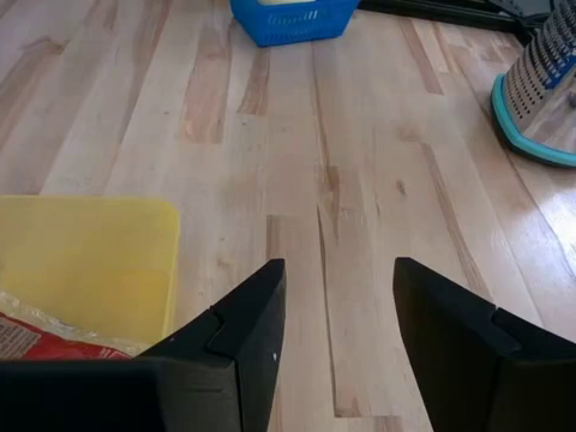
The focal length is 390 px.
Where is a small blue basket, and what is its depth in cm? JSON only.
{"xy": [280, 24], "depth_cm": 46.6}
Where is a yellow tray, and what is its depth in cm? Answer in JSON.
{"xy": [77, 252], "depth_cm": 26.0}
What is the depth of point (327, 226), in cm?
33.2
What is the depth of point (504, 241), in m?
0.36
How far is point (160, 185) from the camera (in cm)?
32.7
